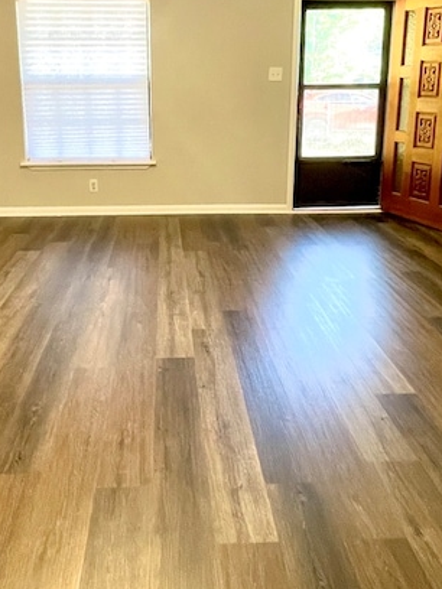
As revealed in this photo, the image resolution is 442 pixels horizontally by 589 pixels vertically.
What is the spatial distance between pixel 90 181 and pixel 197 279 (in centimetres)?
190

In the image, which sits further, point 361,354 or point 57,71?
point 57,71

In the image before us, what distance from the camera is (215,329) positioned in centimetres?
260

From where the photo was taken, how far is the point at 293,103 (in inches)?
165

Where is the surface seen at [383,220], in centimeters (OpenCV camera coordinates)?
(155, -78, 451)

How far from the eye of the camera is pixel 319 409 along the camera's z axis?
6.82 feet

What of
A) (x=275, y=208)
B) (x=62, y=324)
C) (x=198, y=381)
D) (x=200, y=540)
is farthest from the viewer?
(x=275, y=208)

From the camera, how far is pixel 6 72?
3.76m

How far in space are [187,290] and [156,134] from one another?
1.96 m

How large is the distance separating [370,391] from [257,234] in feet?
6.87

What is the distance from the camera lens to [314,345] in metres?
2.51

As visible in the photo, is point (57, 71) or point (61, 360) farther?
point (57, 71)

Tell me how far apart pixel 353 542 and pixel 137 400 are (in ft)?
2.98

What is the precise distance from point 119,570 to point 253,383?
94 centimetres

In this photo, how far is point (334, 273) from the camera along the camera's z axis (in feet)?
11.0

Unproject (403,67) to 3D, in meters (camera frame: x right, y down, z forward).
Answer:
(1.70, -2.14, 4.02)

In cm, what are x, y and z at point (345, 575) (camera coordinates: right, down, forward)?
(32, 70, 149)

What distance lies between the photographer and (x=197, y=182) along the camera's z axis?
4.43m

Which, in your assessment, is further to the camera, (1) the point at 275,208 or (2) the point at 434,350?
(1) the point at 275,208

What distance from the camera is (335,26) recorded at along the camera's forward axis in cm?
411

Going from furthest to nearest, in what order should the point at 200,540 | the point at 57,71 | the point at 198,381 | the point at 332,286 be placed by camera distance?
the point at 57,71, the point at 332,286, the point at 198,381, the point at 200,540

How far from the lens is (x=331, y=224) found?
4368mm

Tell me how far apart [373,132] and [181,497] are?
4097mm
